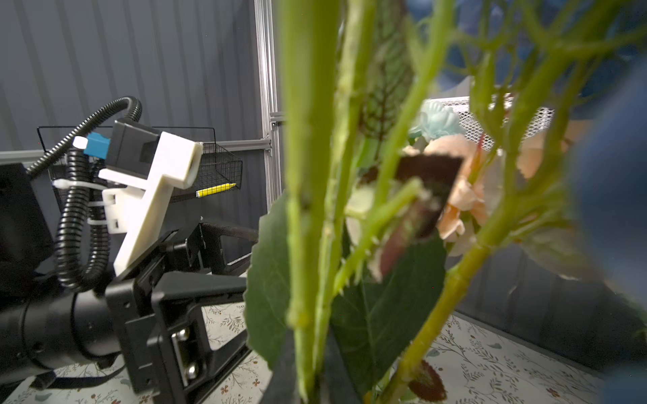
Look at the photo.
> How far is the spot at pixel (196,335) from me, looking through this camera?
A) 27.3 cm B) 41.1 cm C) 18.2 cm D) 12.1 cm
D
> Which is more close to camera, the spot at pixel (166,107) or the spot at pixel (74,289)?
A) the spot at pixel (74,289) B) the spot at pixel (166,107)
A
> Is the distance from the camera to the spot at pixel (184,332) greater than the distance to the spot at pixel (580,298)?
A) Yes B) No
B
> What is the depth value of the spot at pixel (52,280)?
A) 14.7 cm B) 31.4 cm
A
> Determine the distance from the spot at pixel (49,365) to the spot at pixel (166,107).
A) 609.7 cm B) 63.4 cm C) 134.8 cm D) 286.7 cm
B
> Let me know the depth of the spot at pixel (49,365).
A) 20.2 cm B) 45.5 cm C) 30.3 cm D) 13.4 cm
D
